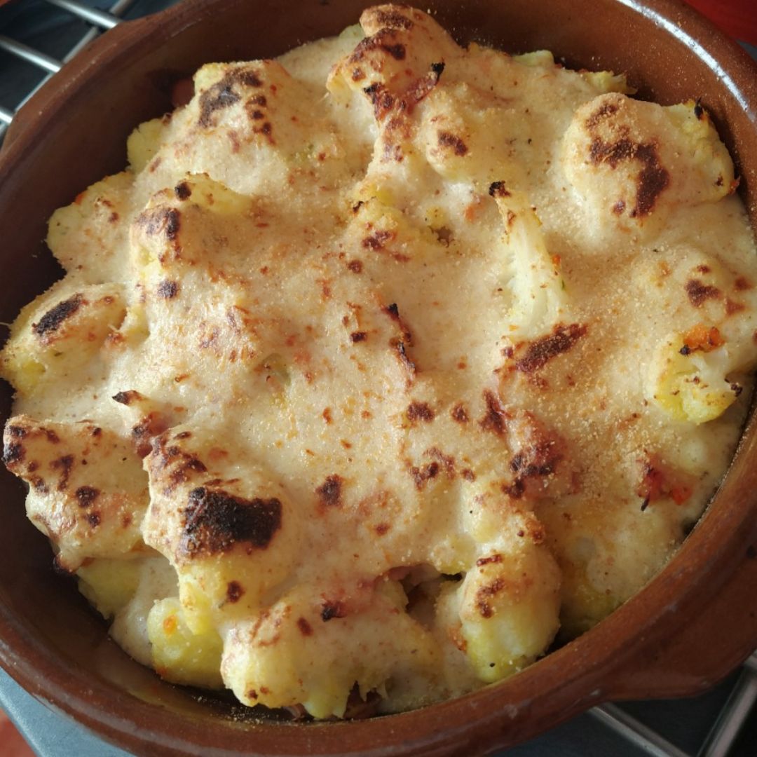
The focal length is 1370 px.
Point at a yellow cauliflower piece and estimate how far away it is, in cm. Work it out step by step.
Location: (324, 651)
Edges: (221, 669), (428, 633)
Size in pixels = √((428 - 221)² + (669 - 633)²) = 210 px
Actual size ≈ 5.9 cm
Depth = focal length · actual size / size in pixels = 1370 · 5.9 / 210 = 38.5 cm
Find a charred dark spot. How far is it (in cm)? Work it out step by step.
Location: (226, 522)
Edges: (181, 526), (281, 518)
Size in pixels = √((281 - 181)² + (526 - 518)²) = 100 px
Actual size ≈ 2.8 cm
Depth = focal length · actual size / size in pixels = 1370 · 2.8 / 100 = 38.4 cm
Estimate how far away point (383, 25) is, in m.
0.467
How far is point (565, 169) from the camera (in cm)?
43.3
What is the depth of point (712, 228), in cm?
42.3
